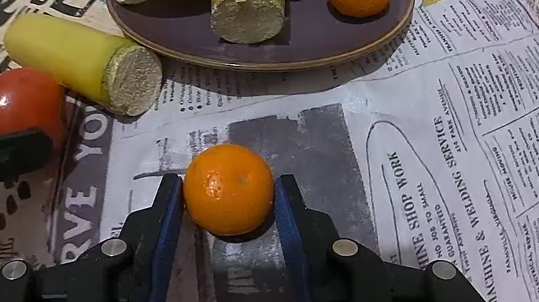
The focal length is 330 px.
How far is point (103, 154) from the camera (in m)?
0.15
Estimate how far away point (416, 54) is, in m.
0.16
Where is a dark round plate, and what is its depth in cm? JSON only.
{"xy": [173, 23], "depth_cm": 18.3}
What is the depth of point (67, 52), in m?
0.15
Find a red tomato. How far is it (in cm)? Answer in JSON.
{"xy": [23, 98], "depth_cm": 13.2}
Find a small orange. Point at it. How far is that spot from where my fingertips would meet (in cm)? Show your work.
Where the fingertips would meet: at (228, 196), depth ≈ 12.9 cm
Small orange: at (227, 181), depth ≈ 11.1 cm
Ahead = object depth - fingertip depth = 11.1 - 12.9 = -1.8 cm
Right of the fingertips ≈ 0.0 cm
Down from the fingertips ≈ -1.0 cm
Total distance = √(ahead² + right² + down²) = √((-1.8)² + 0.0² + (-1.0)²) = 2.1 cm
